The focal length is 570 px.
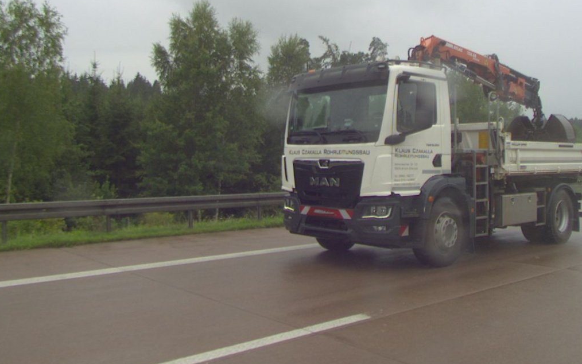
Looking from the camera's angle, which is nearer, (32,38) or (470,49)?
(470,49)

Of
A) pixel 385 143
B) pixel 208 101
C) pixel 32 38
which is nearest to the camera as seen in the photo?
pixel 385 143

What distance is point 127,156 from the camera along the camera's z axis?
3533 centimetres

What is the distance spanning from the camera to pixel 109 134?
114ft

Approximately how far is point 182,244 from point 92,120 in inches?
1209

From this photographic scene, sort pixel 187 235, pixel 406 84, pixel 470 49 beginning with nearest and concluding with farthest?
pixel 406 84
pixel 470 49
pixel 187 235

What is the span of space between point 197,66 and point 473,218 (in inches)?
877

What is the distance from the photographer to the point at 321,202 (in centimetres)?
911

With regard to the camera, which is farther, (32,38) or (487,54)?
(32,38)

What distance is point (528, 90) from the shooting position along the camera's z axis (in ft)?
40.7

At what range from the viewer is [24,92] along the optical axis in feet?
77.9

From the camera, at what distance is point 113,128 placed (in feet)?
114

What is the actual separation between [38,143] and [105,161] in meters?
10.2

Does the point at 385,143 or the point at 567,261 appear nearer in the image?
the point at 385,143

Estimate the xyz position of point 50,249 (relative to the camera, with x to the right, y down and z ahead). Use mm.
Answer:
(-4112, 1103, 9647)

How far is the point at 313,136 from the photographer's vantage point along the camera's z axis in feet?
29.4

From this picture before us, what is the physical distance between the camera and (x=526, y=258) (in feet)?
29.3

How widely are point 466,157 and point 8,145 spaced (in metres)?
22.2

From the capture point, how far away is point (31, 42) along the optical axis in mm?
24433

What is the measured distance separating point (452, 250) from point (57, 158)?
24987 millimetres

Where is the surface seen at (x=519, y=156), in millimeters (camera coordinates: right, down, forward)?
(3821, -418, 9683)

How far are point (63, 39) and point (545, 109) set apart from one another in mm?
19890

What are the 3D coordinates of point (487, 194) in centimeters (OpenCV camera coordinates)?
(306, 18, 902)
